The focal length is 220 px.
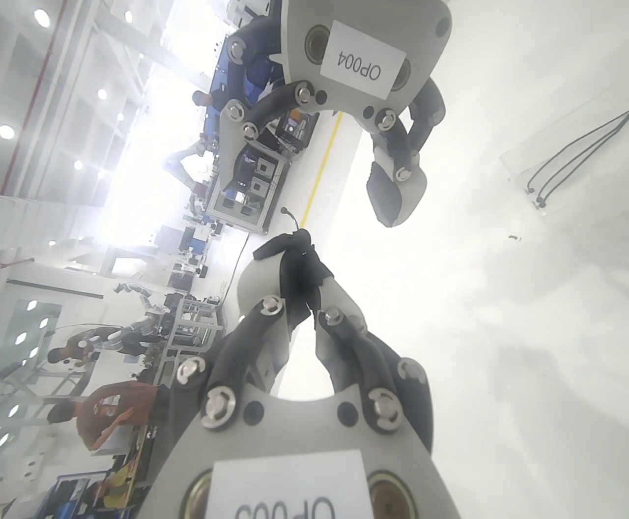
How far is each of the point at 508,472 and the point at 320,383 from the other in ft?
0.985

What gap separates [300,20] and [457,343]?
12.87 inches

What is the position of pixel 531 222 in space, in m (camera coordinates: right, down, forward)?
(0.252, -0.038, 0.241)

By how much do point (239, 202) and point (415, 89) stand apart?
3443mm

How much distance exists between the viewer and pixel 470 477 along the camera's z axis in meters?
0.222

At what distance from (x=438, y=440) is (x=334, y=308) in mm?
287

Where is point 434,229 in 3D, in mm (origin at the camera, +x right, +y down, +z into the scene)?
(203, -43, 338)

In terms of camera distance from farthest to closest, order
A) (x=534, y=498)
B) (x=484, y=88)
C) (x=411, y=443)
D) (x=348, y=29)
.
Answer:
(x=484, y=88)
(x=534, y=498)
(x=348, y=29)
(x=411, y=443)

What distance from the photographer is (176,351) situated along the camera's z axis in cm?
356.4

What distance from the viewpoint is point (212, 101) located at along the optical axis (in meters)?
3.075

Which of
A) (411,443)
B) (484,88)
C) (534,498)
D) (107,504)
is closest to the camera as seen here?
(411,443)

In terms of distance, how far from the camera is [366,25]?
8.7 cm

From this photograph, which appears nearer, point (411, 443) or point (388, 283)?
point (411, 443)

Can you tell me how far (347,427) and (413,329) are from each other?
308 millimetres

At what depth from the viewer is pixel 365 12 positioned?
0.280ft

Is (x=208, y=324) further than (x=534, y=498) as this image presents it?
Yes

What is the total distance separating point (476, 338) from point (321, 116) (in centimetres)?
314.6

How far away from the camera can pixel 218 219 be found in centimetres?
322.1

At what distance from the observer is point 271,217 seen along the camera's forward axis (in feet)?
11.198

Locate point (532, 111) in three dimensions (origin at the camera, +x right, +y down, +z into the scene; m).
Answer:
(0.285, -0.181, 0.272)

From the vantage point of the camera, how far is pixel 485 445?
22.0 cm

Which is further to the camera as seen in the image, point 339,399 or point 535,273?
point 535,273

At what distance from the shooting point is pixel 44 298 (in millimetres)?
4336
